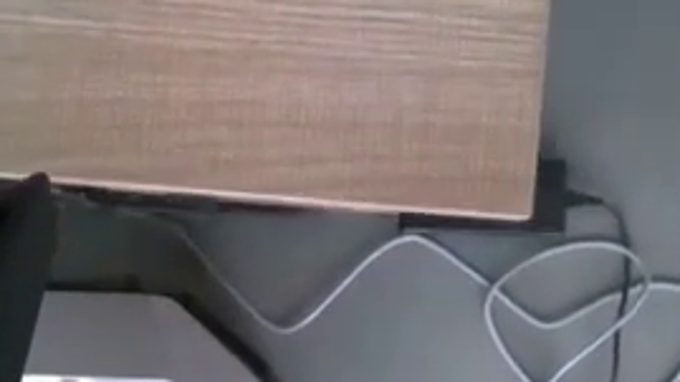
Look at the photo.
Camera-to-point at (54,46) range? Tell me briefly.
Roughly 342 millimeters from the viewpoint.

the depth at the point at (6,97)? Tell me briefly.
Approximately 341 millimeters.

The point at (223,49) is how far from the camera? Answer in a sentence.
Its depth is about 341 millimeters.

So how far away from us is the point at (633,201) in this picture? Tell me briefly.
Approximately 1069 millimeters.

